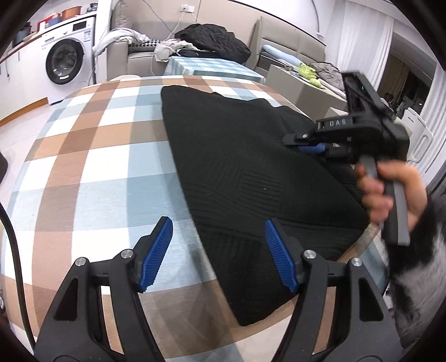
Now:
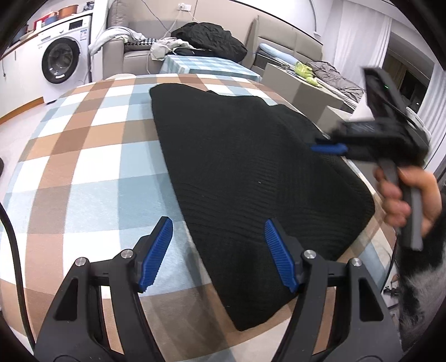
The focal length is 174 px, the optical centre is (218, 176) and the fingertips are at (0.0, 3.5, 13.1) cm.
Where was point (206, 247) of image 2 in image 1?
[210, 245]
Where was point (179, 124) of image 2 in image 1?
[187, 125]
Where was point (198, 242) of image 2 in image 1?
[203, 240]
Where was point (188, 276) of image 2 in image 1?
[194, 272]
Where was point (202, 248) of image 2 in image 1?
[207, 246]
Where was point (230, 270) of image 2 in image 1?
[232, 268]
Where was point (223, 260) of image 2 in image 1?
[226, 258]
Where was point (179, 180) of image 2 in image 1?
[186, 180]
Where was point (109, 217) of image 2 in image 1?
[118, 215]
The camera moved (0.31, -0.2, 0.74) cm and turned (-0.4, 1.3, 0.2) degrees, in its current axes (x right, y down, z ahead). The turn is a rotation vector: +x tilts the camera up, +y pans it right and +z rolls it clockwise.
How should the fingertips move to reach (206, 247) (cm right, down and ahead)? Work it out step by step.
Match in image 1: (210, 245)
Lens distortion: small
Corrected for the turn = (210, 245) rotated by (0.4, -1.3, -0.2) degrees = (206, 244)
Disparity in y = 244 − 247 = -3 px, too small to triangulate
Depth by eye ≈ 15.1 cm
Right of the camera ≈ -1.1 cm
Down from the camera ≈ 6.5 cm
From the fingertips = (right, down, depth) − fingertips = (-1.1, 6.5, 15.1) − (0.0, 3.5, 13.1) = (-1.1, 3.0, 2.0) cm
Between the fingers? no
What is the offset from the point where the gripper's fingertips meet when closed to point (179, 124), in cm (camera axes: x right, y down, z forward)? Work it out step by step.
Match in image 1: (187, 125)
Lens distortion: small
Corrected for the turn = (187, 125) rotated by (0.4, -1.3, -0.2) degrees = (183, 124)
Disparity in x = 183 − 179 = 4 px, too small to triangulate
Depth by eye ≈ 26.6 cm
Right of the camera ≈ -6.2 cm
Down from the camera ≈ -8.4 cm
From the fingertips = (right, down, depth) − fingertips = (-6.2, -8.4, 26.6) − (0.0, 3.5, 13.1) = (-6.2, -11.9, 13.5) cm
Between the fingers? no
